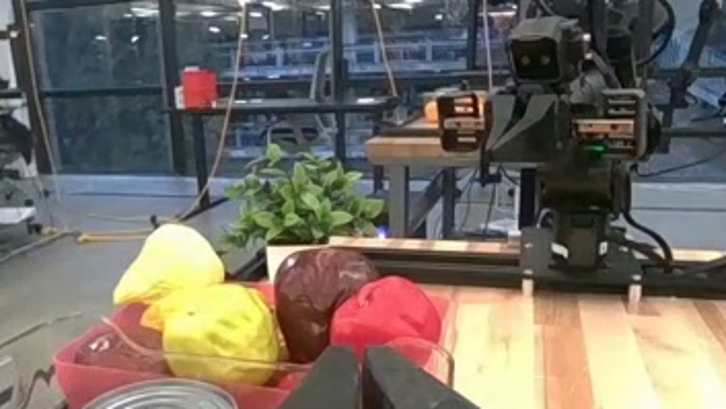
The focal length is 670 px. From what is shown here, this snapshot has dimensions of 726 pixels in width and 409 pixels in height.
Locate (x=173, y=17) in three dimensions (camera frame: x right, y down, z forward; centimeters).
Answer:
(-143.7, -140.6, 503.4)

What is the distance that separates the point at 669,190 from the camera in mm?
4636

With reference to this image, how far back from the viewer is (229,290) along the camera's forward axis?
1.403 feet

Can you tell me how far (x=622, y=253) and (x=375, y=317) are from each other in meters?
0.453

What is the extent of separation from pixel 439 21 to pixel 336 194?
412.7 cm

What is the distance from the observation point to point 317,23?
479.6 cm

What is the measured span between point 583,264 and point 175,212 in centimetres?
413.9

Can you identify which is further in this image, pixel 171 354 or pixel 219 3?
pixel 219 3

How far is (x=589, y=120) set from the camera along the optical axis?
22.72 inches

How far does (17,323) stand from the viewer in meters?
2.844

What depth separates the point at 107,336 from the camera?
457 mm

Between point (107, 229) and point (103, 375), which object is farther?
point (107, 229)

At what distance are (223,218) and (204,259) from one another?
4.105 m

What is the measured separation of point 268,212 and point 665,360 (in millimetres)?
382

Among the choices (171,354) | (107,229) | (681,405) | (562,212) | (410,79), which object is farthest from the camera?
(410,79)

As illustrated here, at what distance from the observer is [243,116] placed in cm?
482.3

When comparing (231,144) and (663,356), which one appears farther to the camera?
(231,144)

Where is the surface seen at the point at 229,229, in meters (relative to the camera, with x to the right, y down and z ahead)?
(-0.145, 0.027, 0.709)

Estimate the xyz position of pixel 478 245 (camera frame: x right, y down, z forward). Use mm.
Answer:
(151, 57, 908)

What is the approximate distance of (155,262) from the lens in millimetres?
524

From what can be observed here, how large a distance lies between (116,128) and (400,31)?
2.364 metres

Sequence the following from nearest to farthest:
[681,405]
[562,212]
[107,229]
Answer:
[681,405] → [562,212] → [107,229]

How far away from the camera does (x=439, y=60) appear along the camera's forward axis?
464.4cm
